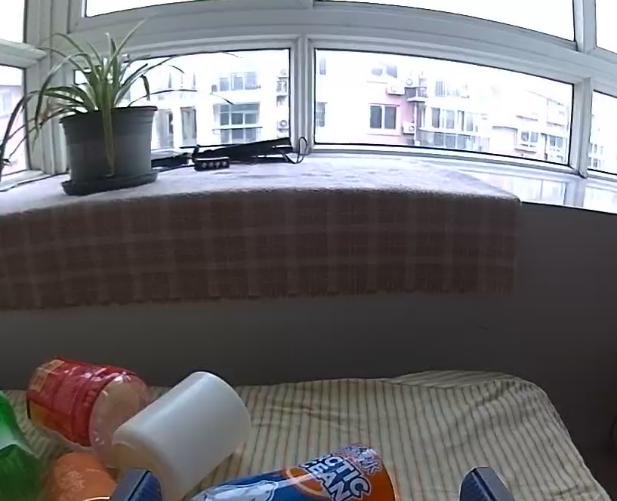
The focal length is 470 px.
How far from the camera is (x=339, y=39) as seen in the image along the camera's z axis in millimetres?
1175

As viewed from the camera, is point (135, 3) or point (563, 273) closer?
point (563, 273)

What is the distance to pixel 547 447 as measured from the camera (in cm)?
35.5

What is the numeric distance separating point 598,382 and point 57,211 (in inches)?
32.62

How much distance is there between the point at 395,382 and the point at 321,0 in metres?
1.103

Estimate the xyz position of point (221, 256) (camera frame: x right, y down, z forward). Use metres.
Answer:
(-0.101, 0.005, 0.539)

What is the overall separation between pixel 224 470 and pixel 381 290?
30.0 centimetres

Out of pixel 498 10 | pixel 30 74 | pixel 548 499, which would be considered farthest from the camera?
pixel 498 10

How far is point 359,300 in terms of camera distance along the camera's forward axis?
22.13 inches

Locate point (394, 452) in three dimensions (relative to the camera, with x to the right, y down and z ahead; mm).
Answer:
(73, 167, 358)

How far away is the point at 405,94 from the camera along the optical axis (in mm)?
1265

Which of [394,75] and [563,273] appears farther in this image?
[394,75]

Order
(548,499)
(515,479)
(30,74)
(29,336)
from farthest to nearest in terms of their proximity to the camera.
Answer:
(30,74) → (29,336) → (515,479) → (548,499)

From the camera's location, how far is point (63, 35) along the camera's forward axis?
1045 mm

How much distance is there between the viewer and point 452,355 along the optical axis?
1.935ft

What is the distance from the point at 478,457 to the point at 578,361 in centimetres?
38.5

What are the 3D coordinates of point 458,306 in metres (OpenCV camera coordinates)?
(0.193, 0.067, 0.573)

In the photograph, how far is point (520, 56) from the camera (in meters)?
1.206

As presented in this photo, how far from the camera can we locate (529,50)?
1.203m

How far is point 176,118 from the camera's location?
1245 millimetres

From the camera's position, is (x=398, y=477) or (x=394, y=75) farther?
(x=394, y=75)

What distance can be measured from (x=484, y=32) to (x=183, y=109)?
876mm

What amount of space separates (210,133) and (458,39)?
74.5cm
